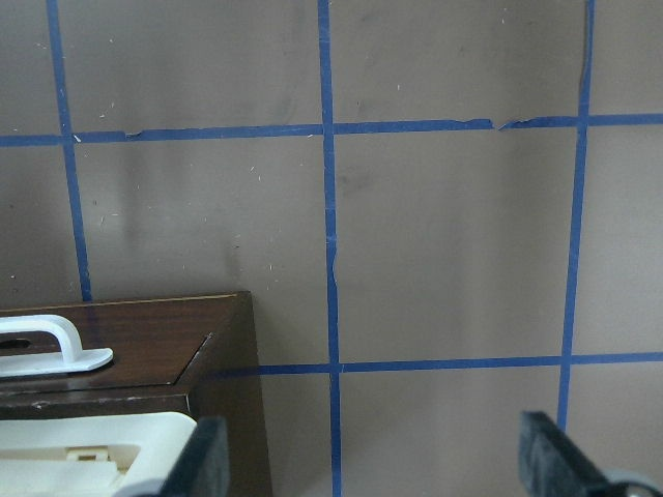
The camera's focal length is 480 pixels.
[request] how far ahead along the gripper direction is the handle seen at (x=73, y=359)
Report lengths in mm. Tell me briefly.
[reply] 162 millimeters forward.
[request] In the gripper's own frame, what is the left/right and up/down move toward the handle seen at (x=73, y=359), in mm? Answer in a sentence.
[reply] Go 191 millimeters left and 33 millimeters down.
